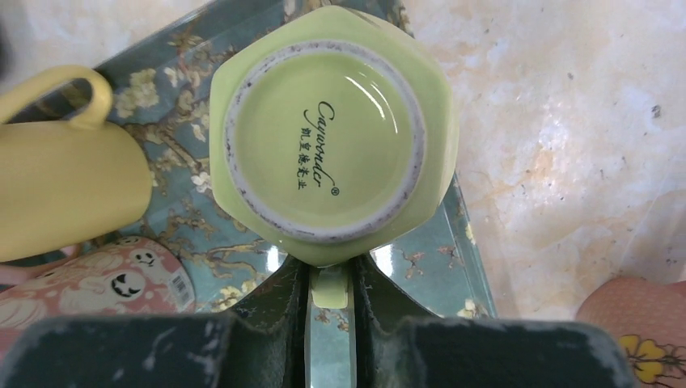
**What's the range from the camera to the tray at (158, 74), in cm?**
22.9 cm

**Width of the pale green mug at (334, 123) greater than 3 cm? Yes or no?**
yes

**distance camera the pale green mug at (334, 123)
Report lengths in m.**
0.083 m

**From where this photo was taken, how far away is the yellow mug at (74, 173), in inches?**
8.0 in

